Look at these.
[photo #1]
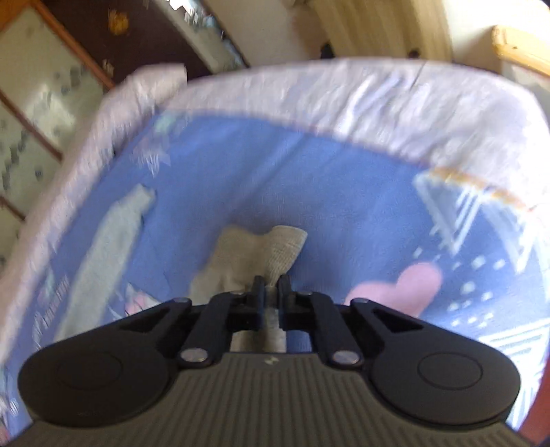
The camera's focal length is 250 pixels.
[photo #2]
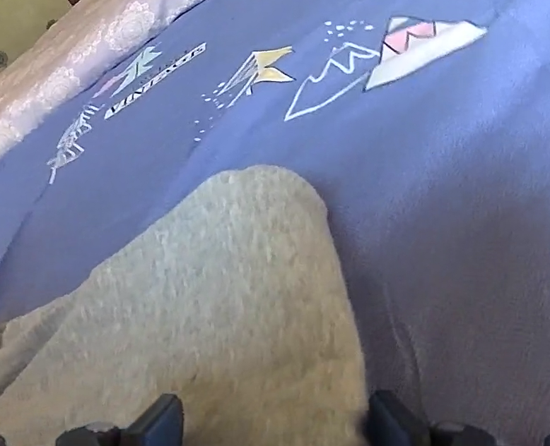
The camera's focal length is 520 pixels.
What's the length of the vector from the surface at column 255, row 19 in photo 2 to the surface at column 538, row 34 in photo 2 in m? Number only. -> 0.42
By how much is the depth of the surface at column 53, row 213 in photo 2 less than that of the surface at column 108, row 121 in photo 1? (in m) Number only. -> 0.16
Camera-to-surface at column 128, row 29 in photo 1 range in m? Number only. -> 1.65
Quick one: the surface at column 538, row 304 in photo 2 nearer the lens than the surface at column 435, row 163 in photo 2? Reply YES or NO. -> YES
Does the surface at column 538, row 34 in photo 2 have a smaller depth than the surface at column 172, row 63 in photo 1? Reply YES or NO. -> YES
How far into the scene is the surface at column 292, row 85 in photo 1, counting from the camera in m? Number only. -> 0.36
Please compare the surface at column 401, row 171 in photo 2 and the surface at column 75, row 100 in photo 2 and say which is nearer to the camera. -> surface at column 401, row 171 in photo 2
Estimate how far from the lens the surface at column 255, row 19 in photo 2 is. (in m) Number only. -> 0.63
